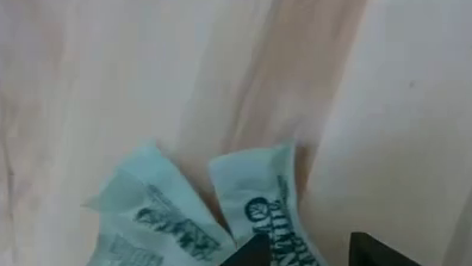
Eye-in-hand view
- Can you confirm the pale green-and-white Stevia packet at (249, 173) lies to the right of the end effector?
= No
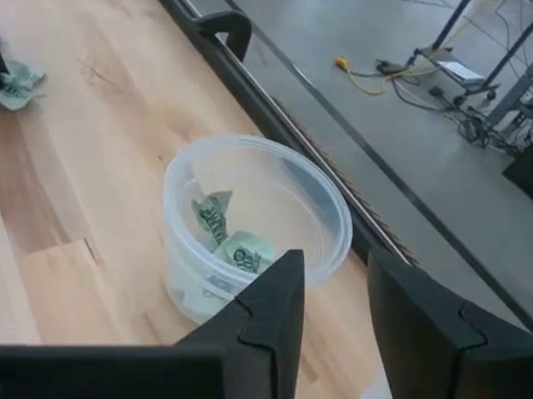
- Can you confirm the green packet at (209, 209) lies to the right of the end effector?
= No
